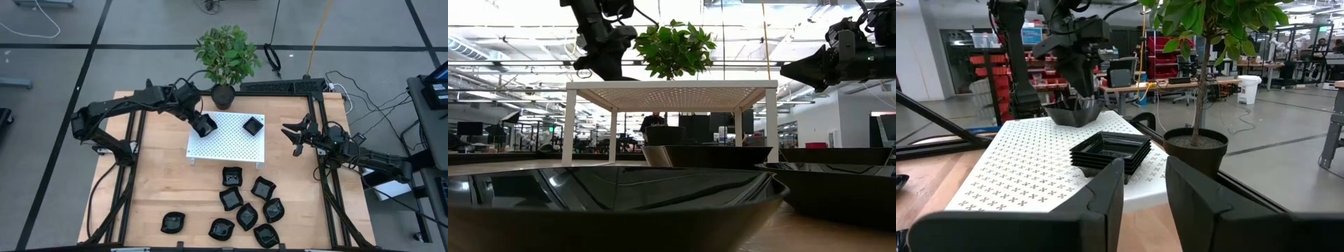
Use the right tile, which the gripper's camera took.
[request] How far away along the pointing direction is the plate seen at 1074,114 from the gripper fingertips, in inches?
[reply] 10.1
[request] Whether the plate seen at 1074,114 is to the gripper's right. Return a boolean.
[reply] false
